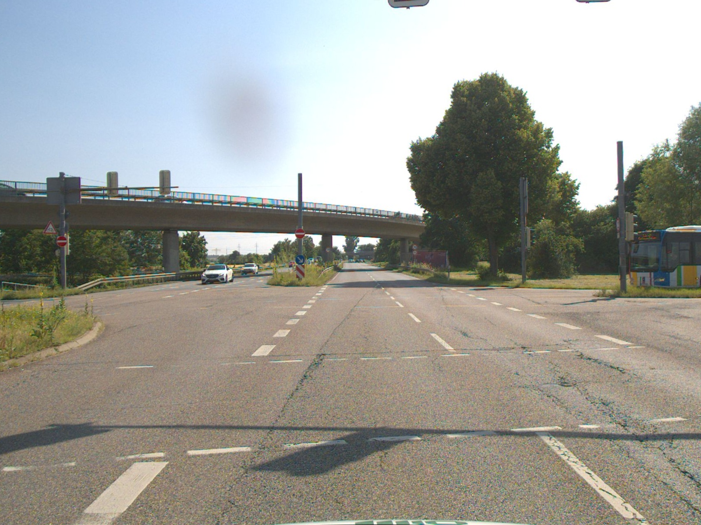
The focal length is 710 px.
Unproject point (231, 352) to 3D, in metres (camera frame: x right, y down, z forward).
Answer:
(-1.98, 1.43, 11.89)

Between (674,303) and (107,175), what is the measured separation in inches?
1244

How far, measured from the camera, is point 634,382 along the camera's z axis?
8844 millimetres

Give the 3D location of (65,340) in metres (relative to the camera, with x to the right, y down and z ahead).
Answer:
(-5.00, 1.30, 12.58)

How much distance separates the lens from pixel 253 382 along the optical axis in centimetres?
894

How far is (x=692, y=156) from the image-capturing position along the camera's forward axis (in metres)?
44.7

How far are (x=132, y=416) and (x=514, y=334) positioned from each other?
31.2 feet

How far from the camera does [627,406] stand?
24.4 ft

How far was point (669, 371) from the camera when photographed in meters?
9.73

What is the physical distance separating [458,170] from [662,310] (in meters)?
31.0

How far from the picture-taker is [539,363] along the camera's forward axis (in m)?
10.6

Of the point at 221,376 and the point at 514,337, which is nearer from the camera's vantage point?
the point at 221,376

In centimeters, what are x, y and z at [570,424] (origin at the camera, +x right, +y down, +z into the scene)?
(209, 147, 667)

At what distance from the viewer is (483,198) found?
1938 inches

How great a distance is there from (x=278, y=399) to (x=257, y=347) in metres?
4.69

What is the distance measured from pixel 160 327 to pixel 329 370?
7.77 metres

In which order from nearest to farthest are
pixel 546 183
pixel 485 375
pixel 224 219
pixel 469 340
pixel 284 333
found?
pixel 485 375
pixel 469 340
pixel 284 333
pixel 546 183
pixel 224 219

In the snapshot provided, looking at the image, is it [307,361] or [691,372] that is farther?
[307,361]

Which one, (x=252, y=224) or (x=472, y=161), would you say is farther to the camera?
(x=252, y=224)

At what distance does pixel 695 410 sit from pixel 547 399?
4.91 feet

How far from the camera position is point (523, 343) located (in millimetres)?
13084

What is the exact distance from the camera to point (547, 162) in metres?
50.9

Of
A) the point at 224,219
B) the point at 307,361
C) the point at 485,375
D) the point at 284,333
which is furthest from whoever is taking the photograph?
the point at 224,219
